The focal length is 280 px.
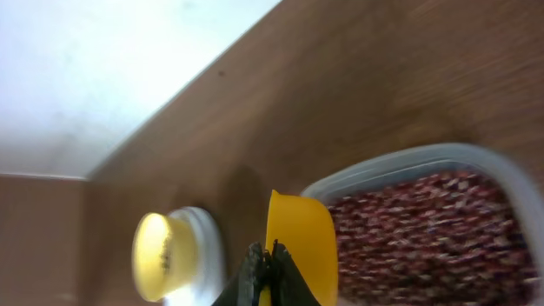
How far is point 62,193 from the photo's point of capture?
3.329 feet

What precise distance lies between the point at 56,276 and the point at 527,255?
122.9 cm

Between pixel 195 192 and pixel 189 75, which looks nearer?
pixel 195 192

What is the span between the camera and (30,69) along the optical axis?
48.4 cm

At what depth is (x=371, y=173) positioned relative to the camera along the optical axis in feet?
0.688

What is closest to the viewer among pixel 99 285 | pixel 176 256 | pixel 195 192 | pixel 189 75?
pixel 176 256

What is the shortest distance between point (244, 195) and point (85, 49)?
13.90 inches

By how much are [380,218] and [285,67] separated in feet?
0.800

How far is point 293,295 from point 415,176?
177mm

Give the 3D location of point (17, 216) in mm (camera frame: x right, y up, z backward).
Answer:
(-841, -211, -919)

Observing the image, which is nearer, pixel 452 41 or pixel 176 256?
pixel 452 41

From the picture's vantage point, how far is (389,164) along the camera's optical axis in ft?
0.654

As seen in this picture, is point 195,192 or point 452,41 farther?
point 195,192

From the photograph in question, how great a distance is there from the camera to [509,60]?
21.3cm

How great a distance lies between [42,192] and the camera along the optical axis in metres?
0.977

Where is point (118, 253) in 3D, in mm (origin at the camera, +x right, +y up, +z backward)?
(-397, -260, -723)

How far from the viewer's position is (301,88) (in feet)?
1.172

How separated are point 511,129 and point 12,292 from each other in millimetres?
1269

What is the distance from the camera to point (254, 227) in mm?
382

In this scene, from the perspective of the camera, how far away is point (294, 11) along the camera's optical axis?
1.273 ft

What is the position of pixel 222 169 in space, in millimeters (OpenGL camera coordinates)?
(-80, -27, -452)

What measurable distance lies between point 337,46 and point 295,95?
7.7 cm

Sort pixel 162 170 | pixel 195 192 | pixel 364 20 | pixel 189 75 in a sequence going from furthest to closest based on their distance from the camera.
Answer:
1. pixel 162 170
2. pixel 189 75
3. pixel 195 192
4. pixel 364 20
